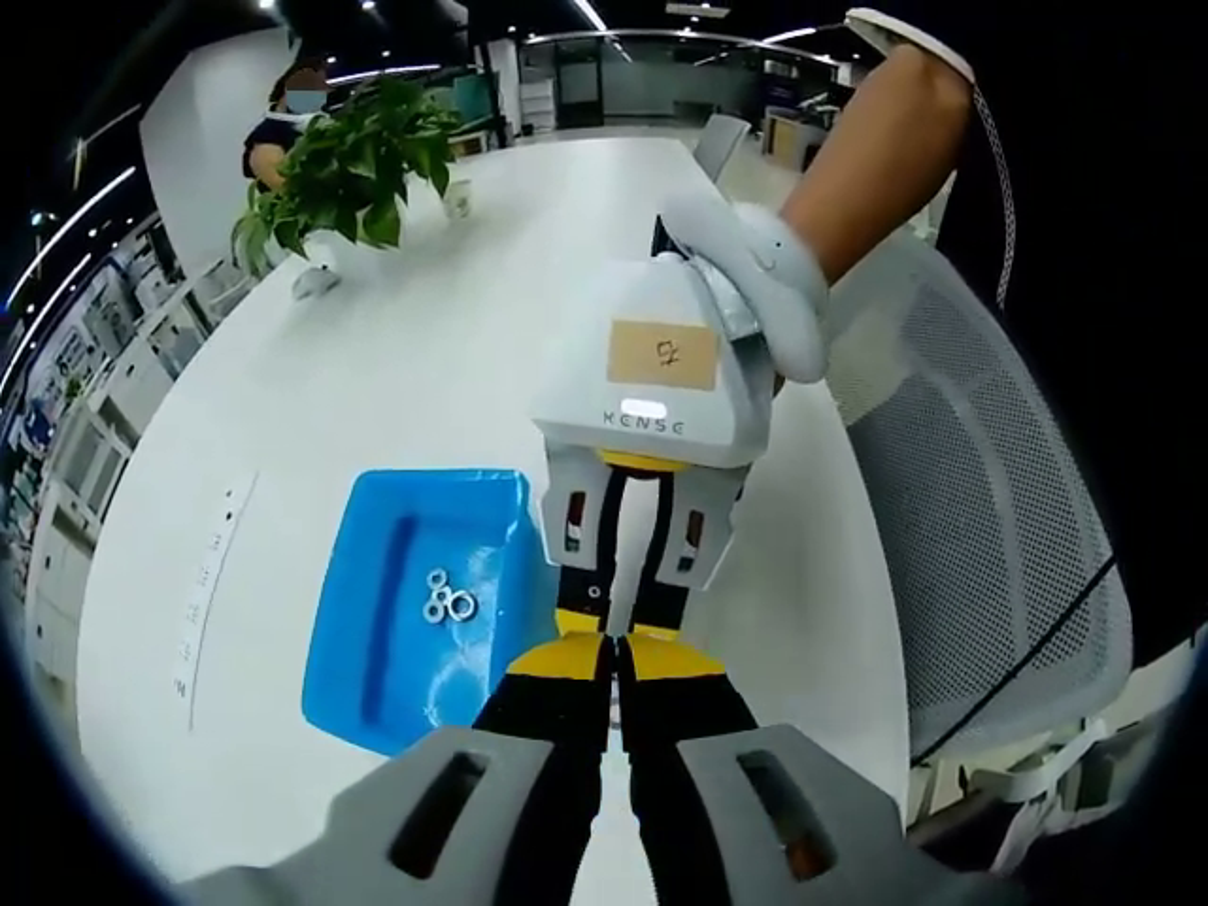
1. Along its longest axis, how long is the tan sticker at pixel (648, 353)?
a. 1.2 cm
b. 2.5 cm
b. 2.5 cm
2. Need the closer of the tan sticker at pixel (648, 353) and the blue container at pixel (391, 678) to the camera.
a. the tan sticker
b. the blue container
a. the tan sticker
